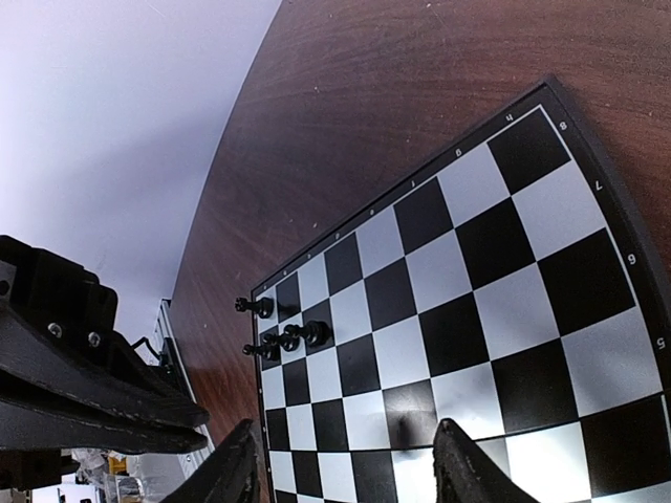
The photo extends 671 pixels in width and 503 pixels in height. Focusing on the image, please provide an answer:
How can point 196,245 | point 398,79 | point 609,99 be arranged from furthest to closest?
1. point 196,245
2. point 398,79
3. point 609,99

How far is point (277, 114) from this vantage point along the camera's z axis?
394 mm

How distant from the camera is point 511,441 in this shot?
0.379 feet

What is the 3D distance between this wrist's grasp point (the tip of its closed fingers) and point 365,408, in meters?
0.093

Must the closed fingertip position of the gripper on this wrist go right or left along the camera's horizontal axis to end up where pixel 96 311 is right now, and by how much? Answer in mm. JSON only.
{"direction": "left", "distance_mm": 111}

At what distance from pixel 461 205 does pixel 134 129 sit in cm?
57.1

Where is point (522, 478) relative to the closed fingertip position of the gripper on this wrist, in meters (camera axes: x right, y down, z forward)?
(0.070, 0.035, 0.014)

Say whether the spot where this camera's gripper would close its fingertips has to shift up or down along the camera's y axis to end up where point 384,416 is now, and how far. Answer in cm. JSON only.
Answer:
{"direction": "down", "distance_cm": 3.1}

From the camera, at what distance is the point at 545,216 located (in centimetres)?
12.7

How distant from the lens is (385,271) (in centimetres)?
19.0

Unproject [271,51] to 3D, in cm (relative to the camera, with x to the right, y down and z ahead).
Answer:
(-10.7, -30.3, 48.3)

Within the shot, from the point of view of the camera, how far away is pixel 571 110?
0.122 metres

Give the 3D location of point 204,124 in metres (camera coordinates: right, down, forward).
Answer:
(-0.241, -0.221, 0.576)

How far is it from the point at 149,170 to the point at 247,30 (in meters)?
0.310

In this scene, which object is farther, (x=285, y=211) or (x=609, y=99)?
(x=285, y=211)

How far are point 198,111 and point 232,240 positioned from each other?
30.3 centimetres

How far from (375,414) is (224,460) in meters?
0.119

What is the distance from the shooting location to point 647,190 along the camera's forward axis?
0.106 meters

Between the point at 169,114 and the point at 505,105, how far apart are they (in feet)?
1.850

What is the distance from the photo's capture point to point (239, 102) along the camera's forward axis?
0.529 meters

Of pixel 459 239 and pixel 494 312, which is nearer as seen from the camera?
pixel 494 312

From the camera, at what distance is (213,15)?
0.513 meters

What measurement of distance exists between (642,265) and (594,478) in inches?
3.07

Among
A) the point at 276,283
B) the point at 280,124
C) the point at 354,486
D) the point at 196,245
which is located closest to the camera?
the point at 354,486

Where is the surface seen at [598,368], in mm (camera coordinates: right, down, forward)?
(91, 42, 98)

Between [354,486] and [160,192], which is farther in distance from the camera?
[160,192]

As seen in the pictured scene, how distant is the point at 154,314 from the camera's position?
64.3 centimetres
